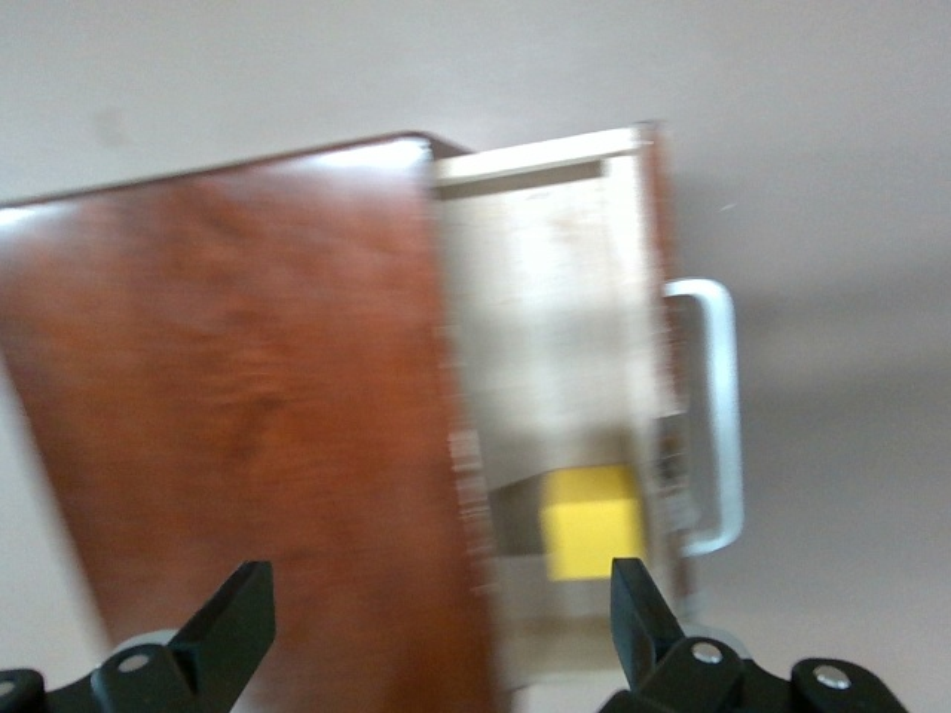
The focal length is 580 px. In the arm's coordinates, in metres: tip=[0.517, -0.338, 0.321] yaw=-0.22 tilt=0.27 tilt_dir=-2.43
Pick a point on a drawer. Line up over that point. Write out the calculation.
Drawer: at (550, 342)
Where the gripper would land: (513, 374)
Gap right in the image ≈ 0.021 m
Gap up in the image ≈ 0.020 m
Image right, in the arm's axes = (cos(yaw), sin(yaw)) = (cos(-0.22), sin(-0.22)) = (0.976, -0.218)
Image up, in the arm's axes = (-sin(yaw), cos(yaw)) = (0.218, 0.976)
Move = gap right * image right + gap up * image up = 0.021 * (0.976, -0.218) + 0.020 * (0.218, 0.976) = (0.025, 0.015) m
New position = tip + move = (0.517, -0.338) + (0.025, 0.015) = (0.542, -0.323) m
Length of the move = sqrt(0.025^2 + 0.015^2) = 0.029 m
Lined up before the move (within 0.02 m)? 0.029 >= 0.02, so no
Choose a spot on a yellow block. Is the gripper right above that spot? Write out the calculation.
Yellow block: at (593, 520)
Where the gripper would land: (513, 374)
Gap right in the image ≈ 0.048 m
Gap up in the image ≈ -0.059 m
Image right, in the arm's axes = (cos(yaw), sin(yaw)) = (cos(-0.22), sin(-0.22)) = (0.976, -0.218)
Image up, in the arm's axes = (-sin(yaw), cos(yaw)) = (0.218, 0.976)
Move = gap right * image right + gap up * image up = 0.048 * (0.976, -0.218) + (-0.059) * (0.218, 0.976) = (0.034, -0.068) m
New position = tip + move = (0.517, -0.338) + (0.034, -0.068) = (0.551, -0.406) m
Length of the move = sqrt(0.034^2 + (-0.068)^2) = 0.076 m
Lined up (within 0.02 m)? 0.076 >= 0.02, so no
